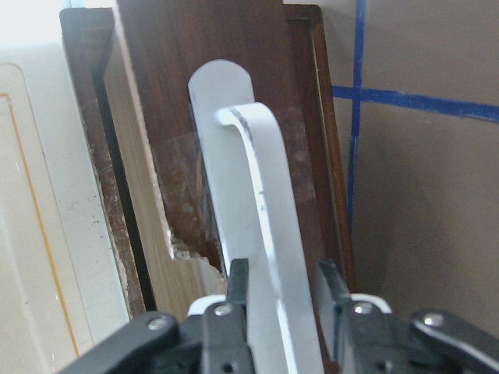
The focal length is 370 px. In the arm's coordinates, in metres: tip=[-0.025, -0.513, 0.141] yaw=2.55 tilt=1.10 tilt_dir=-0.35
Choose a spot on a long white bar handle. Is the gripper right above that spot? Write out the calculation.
Long white bar handle: pixel (257, 157)
Going straight down, the gripper lands at: (492, 201)
Error right in the picture ≈ -0.002 m
Error up in the picture ≈ 0.055 m
Picture right, in the arm's axes = (cos(yaw), sin(yaw)) = (cos(2.55), sin(2.55)) = (-0.830, 0.558)
Picture up, in the arm's axes = (-sin(yaw), cos(yaw)) = (-0.558, -0.830)
Move = error right × picture right + error up × picture up = -0.002 × (-0.830, 0.558) + 0.055 × (-0.558, -0.830) = (-0.029, -0.047) m
New position = tip + move = (-0.025, -0.513) + (-0.029, -0.047) = (-0.054, -0.560) m
Distance to move = √((-0.029)² + (-0.047)²) = 0.055 m
Lined up (within 0.02 m)? 0.055 ≥ 0.02, so no
